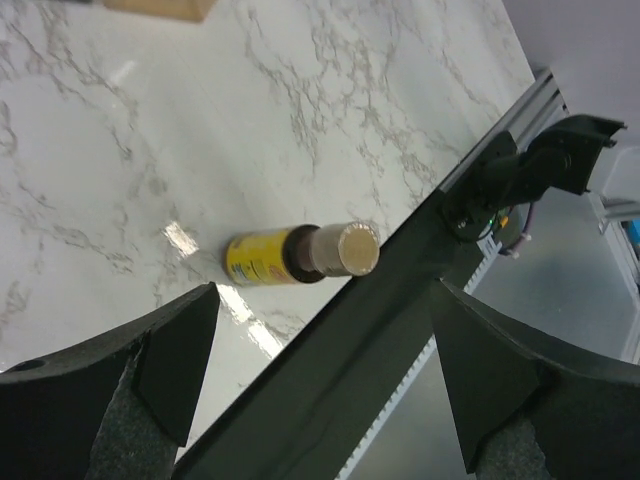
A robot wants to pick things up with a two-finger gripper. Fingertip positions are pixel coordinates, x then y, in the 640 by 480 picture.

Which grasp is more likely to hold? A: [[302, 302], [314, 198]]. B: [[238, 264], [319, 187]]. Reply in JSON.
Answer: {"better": "A", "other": "slips"}

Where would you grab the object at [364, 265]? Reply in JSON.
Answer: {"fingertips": [[313, 209], [324, 297]]}

